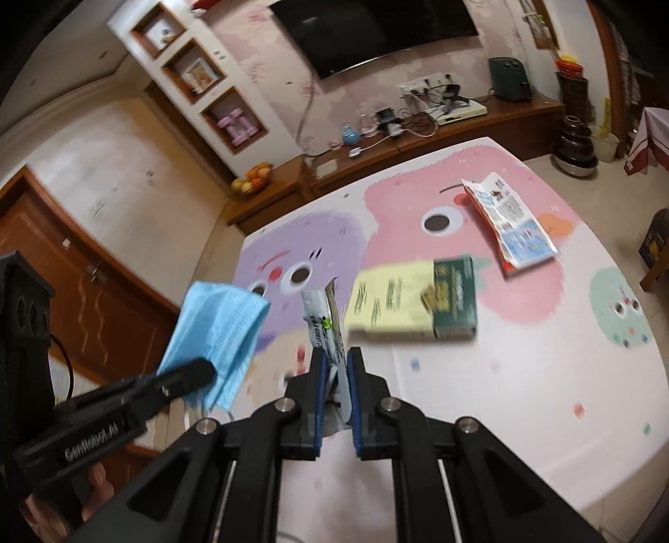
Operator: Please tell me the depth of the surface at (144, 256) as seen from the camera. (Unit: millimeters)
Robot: approximately 1704 millimeters
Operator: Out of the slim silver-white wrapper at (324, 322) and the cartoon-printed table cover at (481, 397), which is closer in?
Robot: the slim silver-white wrapper
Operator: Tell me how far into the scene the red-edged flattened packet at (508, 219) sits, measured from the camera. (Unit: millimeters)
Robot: approximately 288 millimeters
